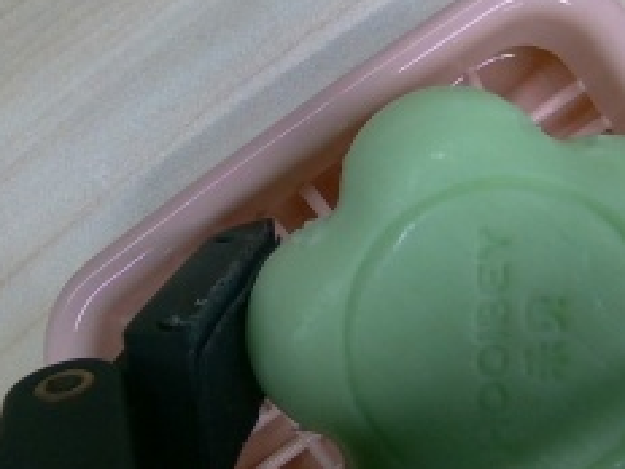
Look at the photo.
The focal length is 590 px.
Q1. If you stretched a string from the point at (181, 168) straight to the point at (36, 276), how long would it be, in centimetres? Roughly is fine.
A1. ~4 centimetres

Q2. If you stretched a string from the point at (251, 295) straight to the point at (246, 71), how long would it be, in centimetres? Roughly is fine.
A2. ~7 centimetres

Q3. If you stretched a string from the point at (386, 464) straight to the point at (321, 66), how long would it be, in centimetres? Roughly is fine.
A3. ~9 centimetres

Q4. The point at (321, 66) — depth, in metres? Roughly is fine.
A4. ~0.13 metres

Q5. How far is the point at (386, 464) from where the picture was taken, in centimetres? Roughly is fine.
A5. ~7 centimetres

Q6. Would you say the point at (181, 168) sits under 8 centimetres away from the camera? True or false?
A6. false

